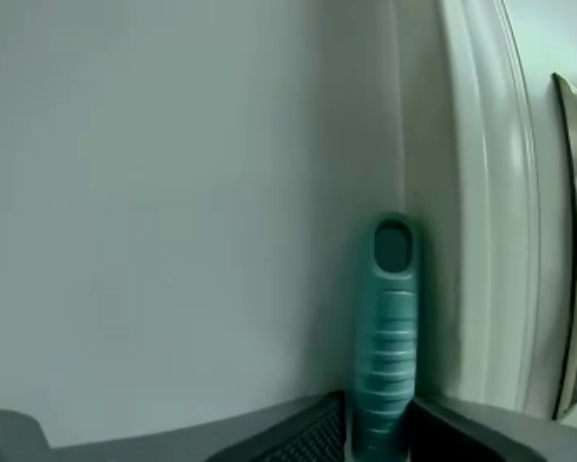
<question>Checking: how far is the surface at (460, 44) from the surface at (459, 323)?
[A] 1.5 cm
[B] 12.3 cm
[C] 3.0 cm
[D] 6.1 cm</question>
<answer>[B] 12.3 cm</answer>
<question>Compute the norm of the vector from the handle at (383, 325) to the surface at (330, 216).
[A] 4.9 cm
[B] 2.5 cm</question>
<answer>[A] 4.9 cm</answer>
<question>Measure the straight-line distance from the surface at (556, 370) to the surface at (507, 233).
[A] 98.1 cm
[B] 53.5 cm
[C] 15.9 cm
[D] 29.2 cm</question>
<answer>[C] 15.9 cm</answer>
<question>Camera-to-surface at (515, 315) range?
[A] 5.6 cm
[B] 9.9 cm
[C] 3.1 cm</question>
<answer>[B] 9.9 cm</answer>
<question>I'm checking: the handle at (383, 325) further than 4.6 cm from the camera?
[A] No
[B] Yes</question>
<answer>[B] Yes</answer>
